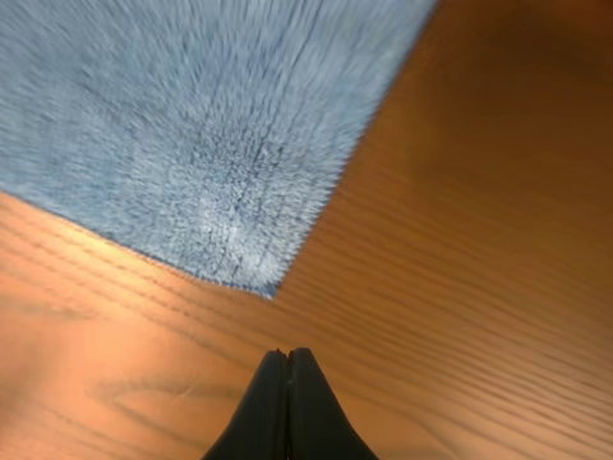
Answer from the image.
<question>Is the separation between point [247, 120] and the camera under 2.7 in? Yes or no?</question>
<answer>No</answer>
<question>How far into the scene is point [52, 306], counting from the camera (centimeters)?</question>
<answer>Somewhere near 18.3 cm.</answer>
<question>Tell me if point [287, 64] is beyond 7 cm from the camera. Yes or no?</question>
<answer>Yes</answer>
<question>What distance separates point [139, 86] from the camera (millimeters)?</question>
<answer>Maybe 141 mm.</answer>
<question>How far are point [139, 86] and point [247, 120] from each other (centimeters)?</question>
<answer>Roughly 3.9 cm in a straight line.</answer>
